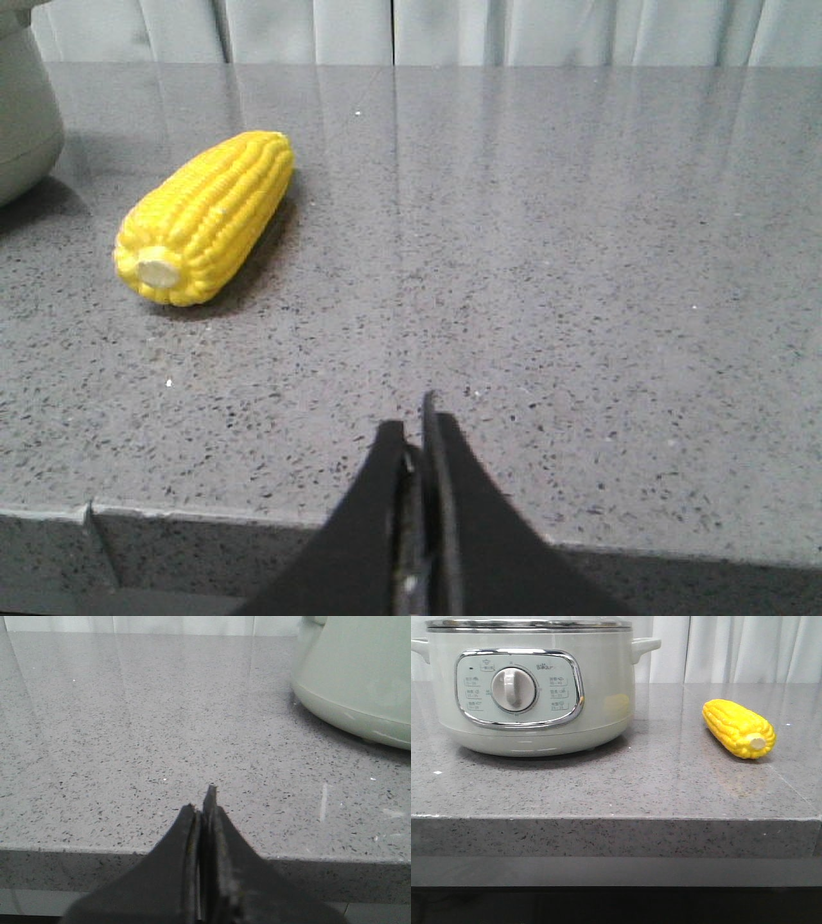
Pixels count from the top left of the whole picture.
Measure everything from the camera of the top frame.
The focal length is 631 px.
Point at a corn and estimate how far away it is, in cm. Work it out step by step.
Pixel: (207, 220)
Endpoints: (169, 176), (250, 252)
Size in the image = sqrt((250 - 169)^2 + (252 - 176)^2) = 111 px
Real size ≈ 5.2 cm
Depth = focal length * real size / size in the image = 631 * 5.2 / 111 = 29.6 cm
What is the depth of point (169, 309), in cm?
28.6
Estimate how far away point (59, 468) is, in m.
0.205
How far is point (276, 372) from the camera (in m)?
0.245
